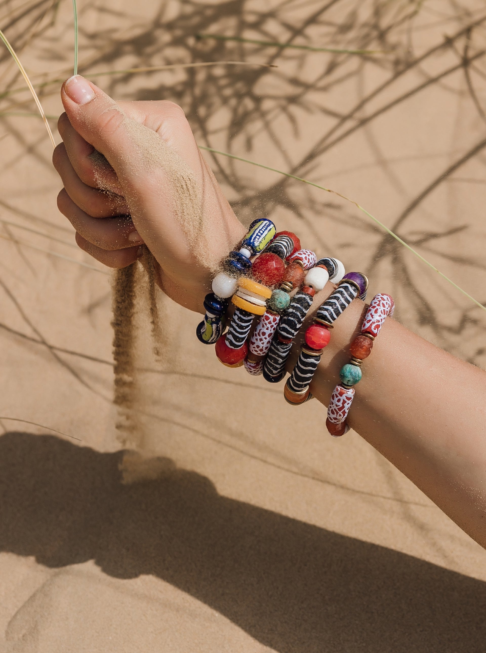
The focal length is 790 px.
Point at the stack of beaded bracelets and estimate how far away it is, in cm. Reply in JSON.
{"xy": [277, 307], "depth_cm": 33.4}
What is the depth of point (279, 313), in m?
0.34
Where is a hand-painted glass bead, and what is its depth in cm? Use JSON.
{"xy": [264, 334], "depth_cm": 33.8}
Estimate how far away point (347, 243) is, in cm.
50.5
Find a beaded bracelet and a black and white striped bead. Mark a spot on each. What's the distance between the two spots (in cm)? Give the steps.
Beaded bracelet: at (355, 363), depth ~ 33.1 cm
Black and white striped bead: at (295, 315), depth ~ 33.3 cm
Difference across the image ~ 3.2 cm
Depth difference = 33.3 - 33.1 = 0.2 cm
Straight-line distance = sqrt(difference across the image**2 + depth difference**2) = sqrt(3.2**2 + 0.2**2) = 3.2 cm
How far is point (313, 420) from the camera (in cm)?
44.3
